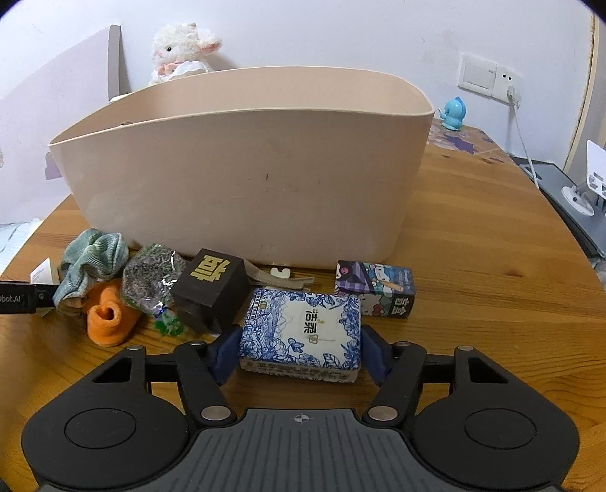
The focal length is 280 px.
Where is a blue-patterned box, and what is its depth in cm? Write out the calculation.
Position in the image: (306, 335)
Edges: (243, 330), (359, 340)
Span in the image = sqrt((359 - 243)^2 + (340 - 330)^2) = 116 px
Physical span ≈ 5.5 cm
Distance from the camera = focal length * physical span / span in the image = 280 * 5.5 / 116 = 13.3 cm
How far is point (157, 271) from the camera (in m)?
0.174
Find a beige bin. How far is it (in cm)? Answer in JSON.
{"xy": [266, 164], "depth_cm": 13.2}
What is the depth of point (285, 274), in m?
0.193
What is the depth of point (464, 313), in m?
0.174
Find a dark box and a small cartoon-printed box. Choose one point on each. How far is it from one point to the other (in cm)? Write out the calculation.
Dark box: pixel (211, 291), depth ≈ 15.3 cm
Small cartoon-printed box: pixel (383, 287), depth ≈ 16.3 cm
Gap across the image ≈ 9.9 cm
Depth gap = 16.3 - 15.3 = 1.0 cm
Straight-line distance = sqrt(gap across the image^2 + depth gap^2) = sqrt(9.9^2 + 1.0^2) = 10.0 cm
